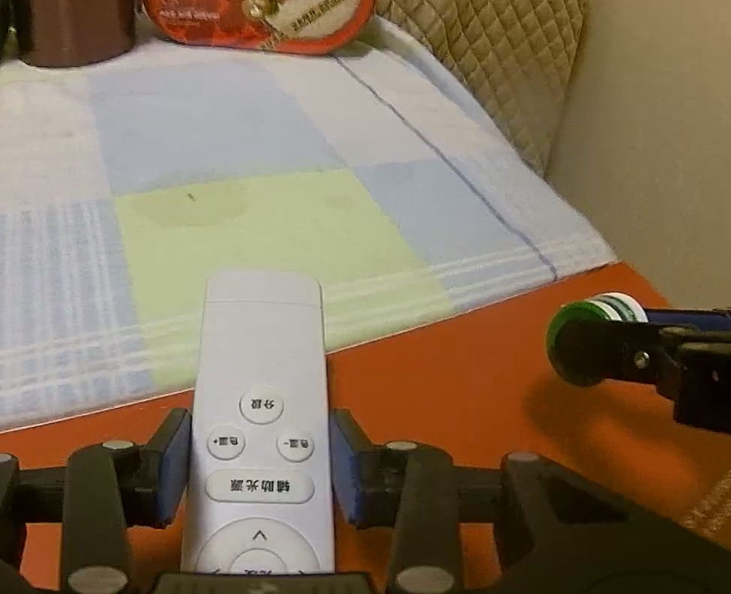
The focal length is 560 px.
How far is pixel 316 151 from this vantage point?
355mm

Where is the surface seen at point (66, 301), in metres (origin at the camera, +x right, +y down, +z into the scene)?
(-0.134, 0.002, 0.226)

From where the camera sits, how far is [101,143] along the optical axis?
317 millimetres

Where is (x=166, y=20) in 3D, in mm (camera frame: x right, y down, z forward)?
(-168, -246, 429)

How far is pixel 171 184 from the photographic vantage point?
0.989 ft

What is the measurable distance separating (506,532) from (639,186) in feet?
2.795

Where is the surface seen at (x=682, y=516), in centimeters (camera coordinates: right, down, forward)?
(15.1, 9.9, 21.4)

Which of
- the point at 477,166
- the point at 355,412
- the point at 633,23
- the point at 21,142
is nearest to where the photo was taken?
the point at 355,412

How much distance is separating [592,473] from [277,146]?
0.267m

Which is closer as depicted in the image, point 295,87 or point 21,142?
point 21,142

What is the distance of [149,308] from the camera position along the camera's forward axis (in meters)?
0.235

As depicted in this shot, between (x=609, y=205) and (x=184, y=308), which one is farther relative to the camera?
(x=609, y=205)

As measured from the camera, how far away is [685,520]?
21.2 centimetres

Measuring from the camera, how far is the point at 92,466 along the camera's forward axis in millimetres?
86

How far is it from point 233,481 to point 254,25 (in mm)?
425

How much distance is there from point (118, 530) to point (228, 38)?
1.531 ft

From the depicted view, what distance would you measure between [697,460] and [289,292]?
22.1 cm

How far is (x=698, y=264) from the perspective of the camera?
0.742m

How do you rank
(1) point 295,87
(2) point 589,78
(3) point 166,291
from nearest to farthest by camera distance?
1. (3) point 166,291
2. (1) point 295,87
3. (2) point 589,78

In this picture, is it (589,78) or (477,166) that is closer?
(477,166)

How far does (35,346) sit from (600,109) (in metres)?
0.870

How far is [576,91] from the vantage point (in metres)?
0.845

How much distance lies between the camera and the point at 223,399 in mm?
148
